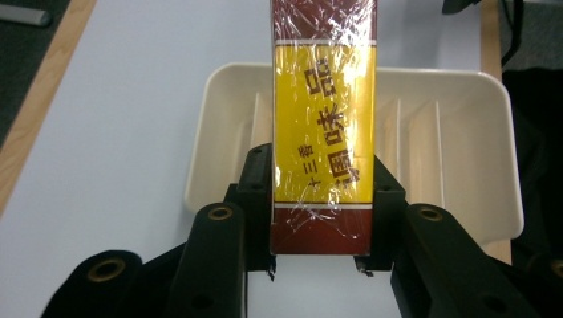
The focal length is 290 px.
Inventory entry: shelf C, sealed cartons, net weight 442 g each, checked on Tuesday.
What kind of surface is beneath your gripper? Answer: There is a white tabletop with a wooden edge beneath my gripper.
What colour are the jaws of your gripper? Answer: The jaws of my gripper are black.
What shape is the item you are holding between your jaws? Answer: A long rectangular box
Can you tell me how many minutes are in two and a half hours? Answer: 150 minutes
For the spot at 177,160 and the spot at 376,277, which is farther from the camera? Answer: spot at 177,160
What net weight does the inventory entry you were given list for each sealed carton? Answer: The entry lists a net weight of 442 g for each carton.
